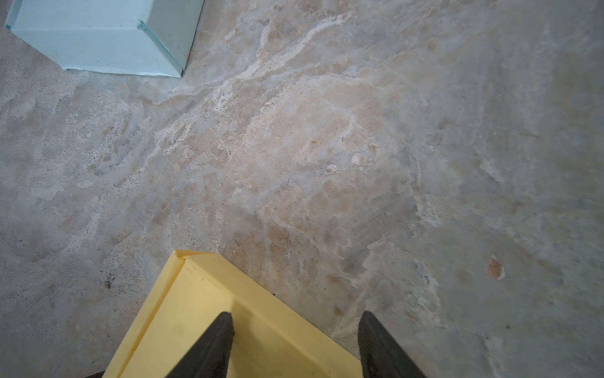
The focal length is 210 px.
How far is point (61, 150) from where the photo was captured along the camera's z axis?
0.204m

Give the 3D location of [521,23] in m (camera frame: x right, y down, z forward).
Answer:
(0.140, -0.102, 0.130)

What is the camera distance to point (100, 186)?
0.187 m

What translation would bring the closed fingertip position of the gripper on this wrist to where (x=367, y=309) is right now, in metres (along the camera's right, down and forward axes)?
(0.046, 0.008, 0.031)

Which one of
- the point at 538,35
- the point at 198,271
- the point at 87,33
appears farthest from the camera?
the point at 87,33

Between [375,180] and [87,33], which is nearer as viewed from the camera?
[375,180]

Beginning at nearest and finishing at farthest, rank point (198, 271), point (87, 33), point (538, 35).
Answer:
point (198, 271)
point (538, 35)
point (87, 33)

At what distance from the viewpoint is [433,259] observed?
12.2 centimetres

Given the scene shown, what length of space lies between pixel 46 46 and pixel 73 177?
0.355 ft

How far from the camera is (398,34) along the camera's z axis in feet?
0.478

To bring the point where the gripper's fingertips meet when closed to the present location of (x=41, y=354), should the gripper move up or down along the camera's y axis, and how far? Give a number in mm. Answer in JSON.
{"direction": "down", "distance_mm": 66}

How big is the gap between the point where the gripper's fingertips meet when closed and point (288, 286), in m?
0.044

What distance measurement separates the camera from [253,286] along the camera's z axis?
5.18 inches

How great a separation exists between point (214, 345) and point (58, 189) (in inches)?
9.24

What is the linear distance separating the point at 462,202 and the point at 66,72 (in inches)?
14.43

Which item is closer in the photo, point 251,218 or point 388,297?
point 388,297

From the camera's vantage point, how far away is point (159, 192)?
17.2 cm

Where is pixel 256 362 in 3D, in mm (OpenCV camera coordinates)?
(-15, 65, 94)

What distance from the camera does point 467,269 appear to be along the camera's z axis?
0.117 metres

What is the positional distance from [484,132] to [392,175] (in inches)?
2.20

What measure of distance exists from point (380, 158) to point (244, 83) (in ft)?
0.387

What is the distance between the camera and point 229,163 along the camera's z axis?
161 millimetres

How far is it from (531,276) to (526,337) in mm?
28

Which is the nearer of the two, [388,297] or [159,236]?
[388,297]

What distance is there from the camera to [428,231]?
124 mm

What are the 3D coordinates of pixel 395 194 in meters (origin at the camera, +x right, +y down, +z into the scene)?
(0.065, -0.005, 0.131)

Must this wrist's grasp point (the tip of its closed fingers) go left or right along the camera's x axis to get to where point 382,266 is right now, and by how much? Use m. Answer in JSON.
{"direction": "right", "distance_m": 0.056}
